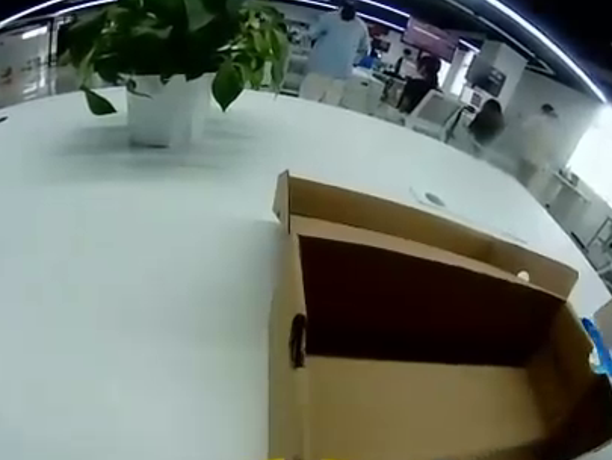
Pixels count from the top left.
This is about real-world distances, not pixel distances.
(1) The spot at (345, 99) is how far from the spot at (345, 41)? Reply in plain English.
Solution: From the spot at (345, 41) to the spot at (345, 99) it is 0.599 m.
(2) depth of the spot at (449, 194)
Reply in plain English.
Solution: The distance between the lens and the spot at (449, 194) is 0.620 m.
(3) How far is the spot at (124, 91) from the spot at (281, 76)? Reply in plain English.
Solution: distance from the spot at (124, 91) to the spot at (281, 76) is roughly 0.591 m
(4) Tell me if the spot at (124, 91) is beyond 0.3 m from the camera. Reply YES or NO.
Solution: YES
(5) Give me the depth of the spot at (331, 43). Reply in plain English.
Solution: From the lens, the spot at (331, 43) is about 2.366 m away.
